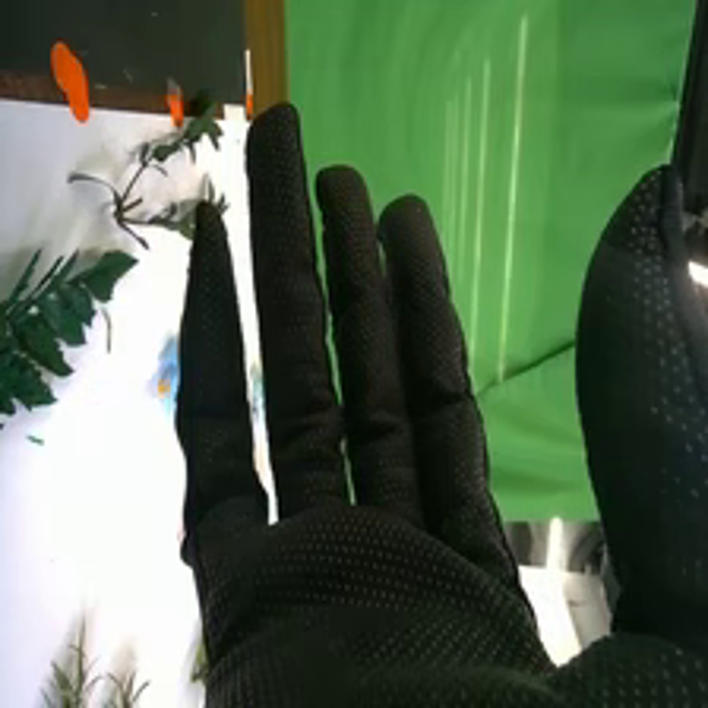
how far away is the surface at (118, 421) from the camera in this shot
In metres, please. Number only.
0.214
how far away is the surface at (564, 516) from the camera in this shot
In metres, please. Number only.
1.512
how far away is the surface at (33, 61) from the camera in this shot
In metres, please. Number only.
0.167
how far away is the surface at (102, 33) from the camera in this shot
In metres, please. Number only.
0.202
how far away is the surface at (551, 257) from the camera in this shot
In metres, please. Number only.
1.322
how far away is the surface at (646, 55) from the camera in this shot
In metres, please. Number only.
1.182
